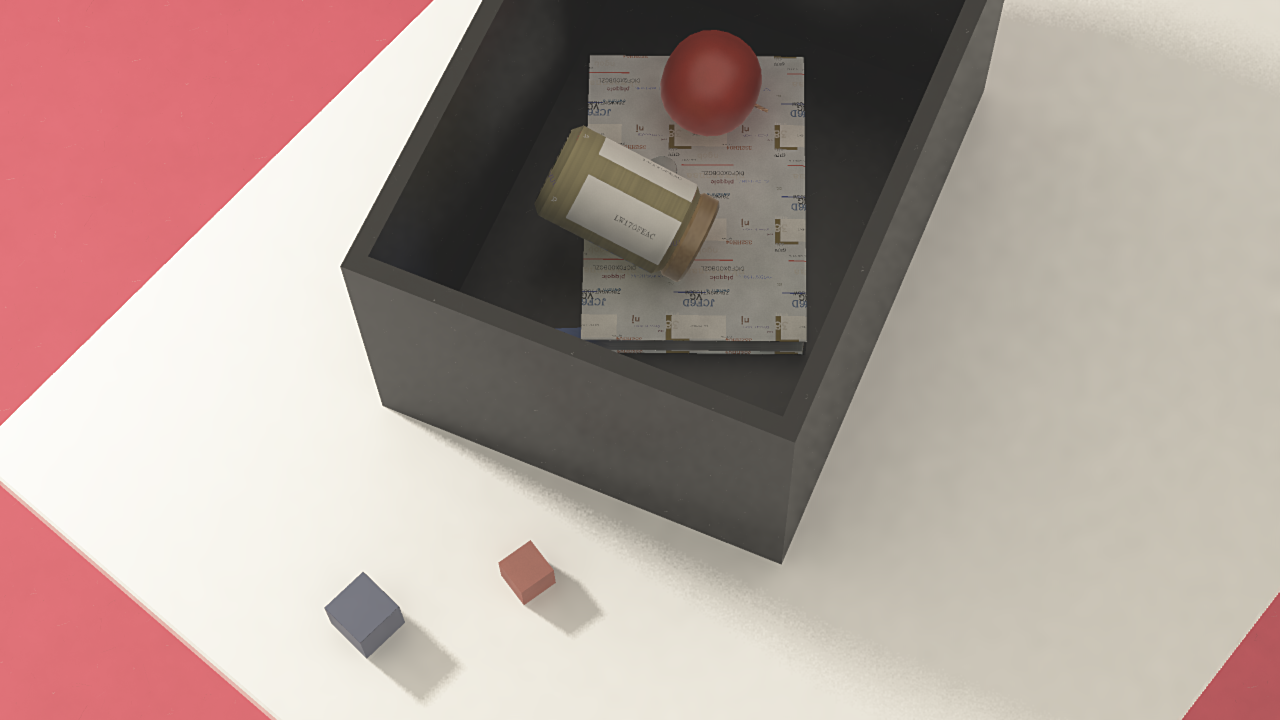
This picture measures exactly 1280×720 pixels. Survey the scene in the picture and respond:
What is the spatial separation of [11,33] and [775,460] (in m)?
1.442

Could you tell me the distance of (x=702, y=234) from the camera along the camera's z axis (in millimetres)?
1602

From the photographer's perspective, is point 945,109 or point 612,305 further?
point 612,305

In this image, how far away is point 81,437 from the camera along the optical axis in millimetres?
1644

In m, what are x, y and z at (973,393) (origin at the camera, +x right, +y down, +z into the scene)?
(0.232, 0.023, 1.645)

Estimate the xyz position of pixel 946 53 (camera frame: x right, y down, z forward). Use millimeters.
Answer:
(195, -195, 1502)

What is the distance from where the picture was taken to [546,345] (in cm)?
142.4

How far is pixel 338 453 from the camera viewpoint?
1.635 meters

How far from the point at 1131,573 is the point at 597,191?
44.2 cm

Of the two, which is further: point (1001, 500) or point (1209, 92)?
point (1209, 92)

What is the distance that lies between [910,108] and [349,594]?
21.53 inches

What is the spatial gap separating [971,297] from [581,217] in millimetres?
289

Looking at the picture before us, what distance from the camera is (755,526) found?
5.088 ft

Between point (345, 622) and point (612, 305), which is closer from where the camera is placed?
point (345, 622)

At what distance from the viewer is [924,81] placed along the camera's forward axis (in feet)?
5.710

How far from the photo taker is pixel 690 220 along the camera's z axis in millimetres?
1604

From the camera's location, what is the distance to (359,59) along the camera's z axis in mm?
2557
